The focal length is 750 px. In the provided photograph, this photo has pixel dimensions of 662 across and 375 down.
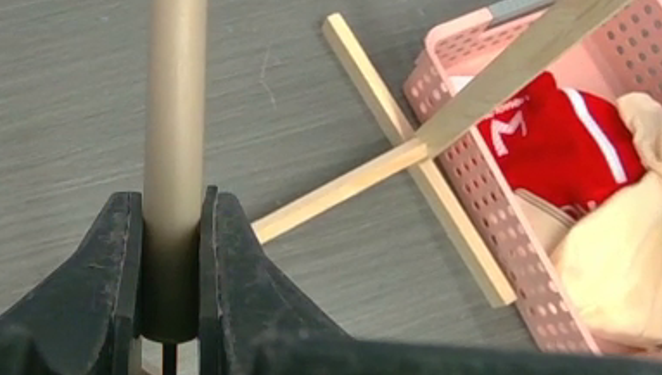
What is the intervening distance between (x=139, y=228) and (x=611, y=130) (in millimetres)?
574

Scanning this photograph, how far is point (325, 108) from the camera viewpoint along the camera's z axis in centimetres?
65.1

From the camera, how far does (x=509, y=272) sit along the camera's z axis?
62.5 cm

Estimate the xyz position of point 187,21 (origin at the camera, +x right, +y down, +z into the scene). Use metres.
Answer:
(-0.023, -0.027, 0.119)

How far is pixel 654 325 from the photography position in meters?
0.624

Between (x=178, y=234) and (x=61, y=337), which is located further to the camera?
(x=178, y=234)

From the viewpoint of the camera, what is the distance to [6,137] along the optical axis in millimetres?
569

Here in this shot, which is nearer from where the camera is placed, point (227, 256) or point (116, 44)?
point (227, 256)

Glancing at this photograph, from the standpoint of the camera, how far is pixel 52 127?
0.582m

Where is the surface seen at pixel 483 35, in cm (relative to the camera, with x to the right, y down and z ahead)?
(12.3, -12.8, 65.3)

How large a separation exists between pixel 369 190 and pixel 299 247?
7.7cm

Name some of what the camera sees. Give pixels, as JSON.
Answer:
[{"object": "tan hanger", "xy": [180, 14]}]

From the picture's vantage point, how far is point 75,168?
0.579 metres

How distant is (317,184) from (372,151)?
58mm

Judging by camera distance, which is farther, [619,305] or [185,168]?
[619,305]

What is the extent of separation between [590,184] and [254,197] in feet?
0.838

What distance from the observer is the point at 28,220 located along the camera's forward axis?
558 mm

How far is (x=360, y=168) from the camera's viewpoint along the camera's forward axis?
0.597m
